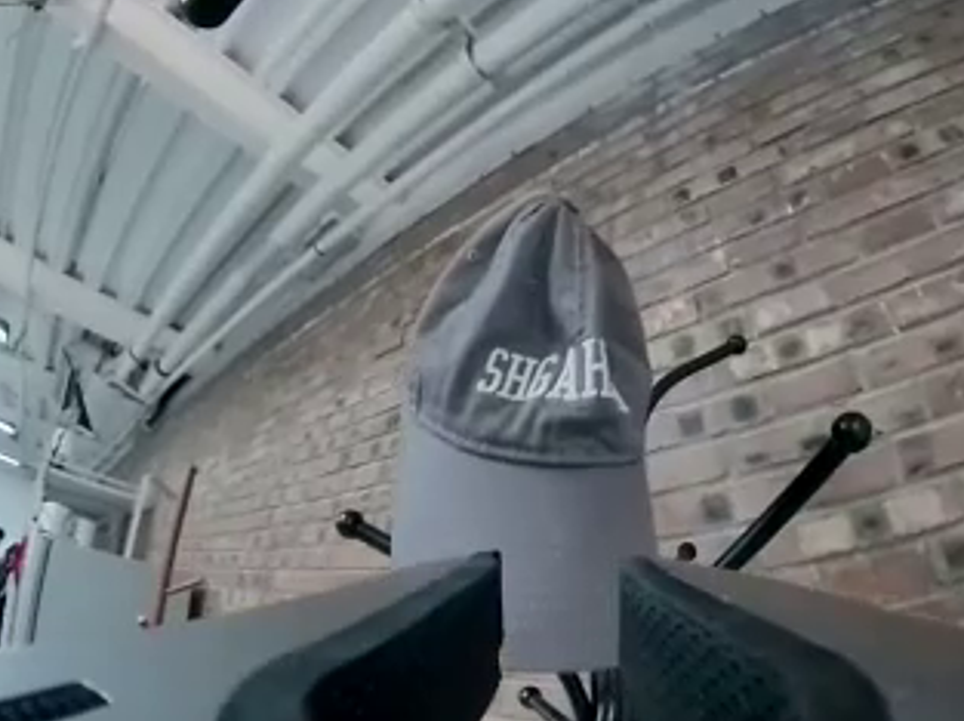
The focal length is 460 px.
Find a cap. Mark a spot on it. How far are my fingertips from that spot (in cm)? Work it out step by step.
Where the fingertips would meet: at (515, 543), depth ~ 10.7 cm
Cap: at (528, 362), depth ~ 20.6 cm
Ahead = object depth - fingertip depth = 20.6 - 10.7 = 9.9 cm
Right of the fingertips ~ 0.0 cm
Down from the fingertips ~ -3.7 cm
Total distance = sqrt(ahead**2 + right**2 + down**2) = sqrt(9.9**2 + 0.0**2 + (-3.7)**2) = 10.6 cm
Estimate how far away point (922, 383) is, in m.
0.461
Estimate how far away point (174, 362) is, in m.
1.998
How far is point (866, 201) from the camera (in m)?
0.600
